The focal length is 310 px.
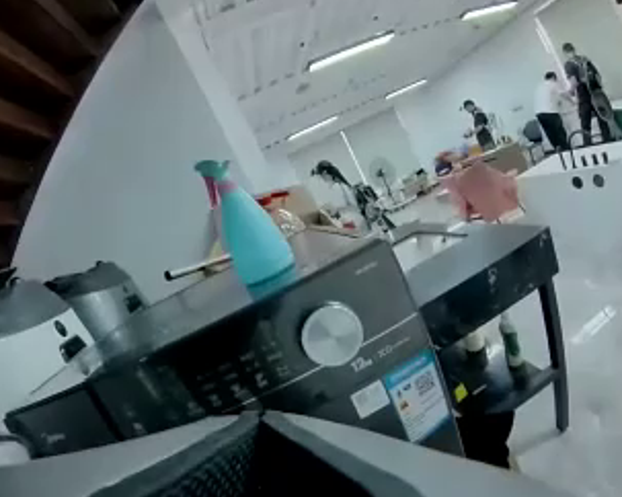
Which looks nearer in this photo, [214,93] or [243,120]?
[214,93]

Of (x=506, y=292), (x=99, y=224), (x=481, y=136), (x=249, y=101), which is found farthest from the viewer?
(x=481, y=136)

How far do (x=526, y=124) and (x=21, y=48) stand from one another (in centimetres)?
646.5

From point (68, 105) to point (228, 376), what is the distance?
1.944 m

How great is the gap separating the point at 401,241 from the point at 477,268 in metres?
0.680

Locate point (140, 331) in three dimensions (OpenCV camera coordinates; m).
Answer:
(-0.272, 0.134, 0.440)

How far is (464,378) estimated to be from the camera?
1119mm

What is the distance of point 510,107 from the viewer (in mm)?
4897

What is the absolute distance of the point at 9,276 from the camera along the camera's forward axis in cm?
61.3

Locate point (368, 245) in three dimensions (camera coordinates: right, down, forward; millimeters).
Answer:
(63, -3, 339)

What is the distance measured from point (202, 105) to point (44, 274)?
139.4 cm

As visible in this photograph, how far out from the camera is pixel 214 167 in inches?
16.53

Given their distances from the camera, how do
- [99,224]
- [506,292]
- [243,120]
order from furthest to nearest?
1. [243,120]
2. [99,224]
3. [506,292]

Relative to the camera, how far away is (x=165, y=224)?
1.624m

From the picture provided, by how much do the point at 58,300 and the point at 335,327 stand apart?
2.974 ft

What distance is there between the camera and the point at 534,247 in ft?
2.675

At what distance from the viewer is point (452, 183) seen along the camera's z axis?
115.14 inches

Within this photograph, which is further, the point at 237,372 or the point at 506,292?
the point at 506,292

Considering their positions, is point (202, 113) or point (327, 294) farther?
point (202, 113)

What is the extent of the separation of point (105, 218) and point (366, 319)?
1.722 meters

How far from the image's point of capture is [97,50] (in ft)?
4.544

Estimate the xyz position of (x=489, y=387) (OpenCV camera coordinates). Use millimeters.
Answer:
(666, 492, 1022)

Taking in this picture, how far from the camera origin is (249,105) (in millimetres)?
4184
